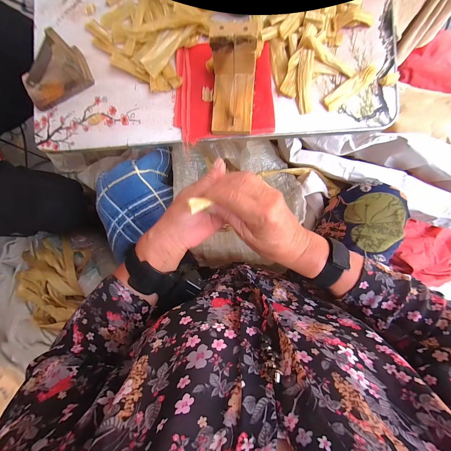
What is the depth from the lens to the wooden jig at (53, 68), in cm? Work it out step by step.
Edges: (46, 28), (80, 92)
Real size across the view ≈ 12.0 cm
Size in the image = √((80 − 46)² + (92 − 28)²) = 72 px
Focal length ≈ 210 px
Distance from the camera = focal length × real size ÷ size in the image = 210 × 12.0 ÷ 72 = 35.0 cm
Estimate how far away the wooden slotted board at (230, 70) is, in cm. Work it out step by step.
Edges: (233, 21), (233, 134)
Real size across the view ≈ 15.7 cm
Size in the image = 134 − 21 = 113 px
Distance from the camera = focal length × real size ÷ size in the image = 210 × 15.7 ÷ 113 = 29.2 cm
